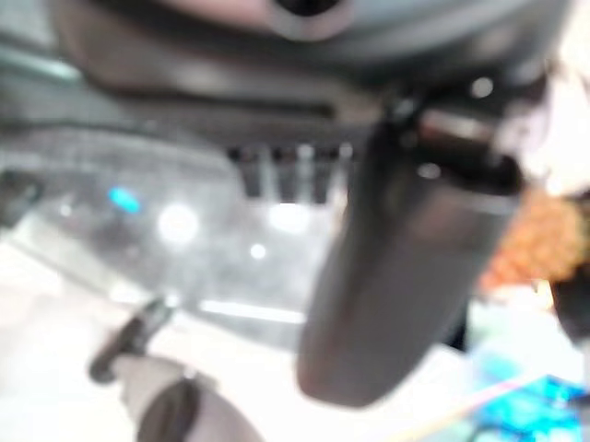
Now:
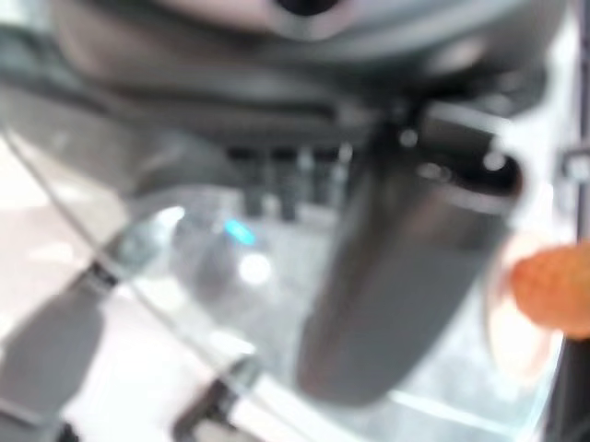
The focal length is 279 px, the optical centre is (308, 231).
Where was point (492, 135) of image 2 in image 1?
on the gripper
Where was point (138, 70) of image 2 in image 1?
on the gripper
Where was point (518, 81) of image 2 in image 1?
on the gripper
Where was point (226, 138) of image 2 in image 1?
on the gripper
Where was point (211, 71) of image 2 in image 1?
on the gripper
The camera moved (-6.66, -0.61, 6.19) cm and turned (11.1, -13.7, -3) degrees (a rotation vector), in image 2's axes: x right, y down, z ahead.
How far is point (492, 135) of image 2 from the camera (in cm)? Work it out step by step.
Match in image 1: it moves with the camera, so can't triangulate
Depth ≈ 5.2 cm
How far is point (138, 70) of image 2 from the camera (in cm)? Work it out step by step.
Match in image 1: it moves with the camera, so can't triangulate
Depth ≈ 4.6 cm
